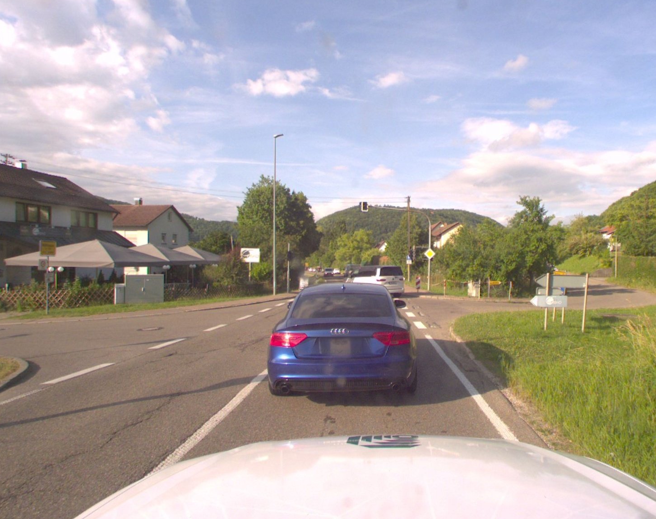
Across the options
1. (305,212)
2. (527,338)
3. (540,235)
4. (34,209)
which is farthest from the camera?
(305,212)

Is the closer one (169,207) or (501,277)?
(501,277)

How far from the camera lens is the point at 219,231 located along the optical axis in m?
52.4

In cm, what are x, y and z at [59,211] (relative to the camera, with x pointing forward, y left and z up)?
(3730, 2082, 366)

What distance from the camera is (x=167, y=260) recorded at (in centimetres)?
3089

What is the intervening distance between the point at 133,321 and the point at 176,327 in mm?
3768

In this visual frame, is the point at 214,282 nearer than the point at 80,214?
Yes

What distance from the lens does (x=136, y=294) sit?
24325 mm

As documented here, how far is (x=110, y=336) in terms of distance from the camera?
507 inches

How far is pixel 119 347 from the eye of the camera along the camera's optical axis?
10738mm

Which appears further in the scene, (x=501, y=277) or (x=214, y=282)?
(x=214, y=282)

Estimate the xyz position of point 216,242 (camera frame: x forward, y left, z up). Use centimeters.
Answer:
(5061, 1203, 176)

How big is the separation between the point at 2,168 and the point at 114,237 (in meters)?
9.16

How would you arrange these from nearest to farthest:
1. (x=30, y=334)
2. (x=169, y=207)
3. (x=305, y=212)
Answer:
(x=30, y=334) → (x=169, y=207) → (x=305, y=212)

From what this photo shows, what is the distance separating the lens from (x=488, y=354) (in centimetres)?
743

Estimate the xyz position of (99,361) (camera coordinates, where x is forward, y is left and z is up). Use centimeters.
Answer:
(883, 425, -192)

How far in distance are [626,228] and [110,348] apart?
62396mm

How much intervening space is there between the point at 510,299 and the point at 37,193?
35818 millimetres

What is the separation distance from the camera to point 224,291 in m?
28.5

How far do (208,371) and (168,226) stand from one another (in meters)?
51.1

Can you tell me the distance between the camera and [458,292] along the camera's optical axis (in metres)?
30.2

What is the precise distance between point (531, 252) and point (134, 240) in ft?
139

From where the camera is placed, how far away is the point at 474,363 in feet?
22.7
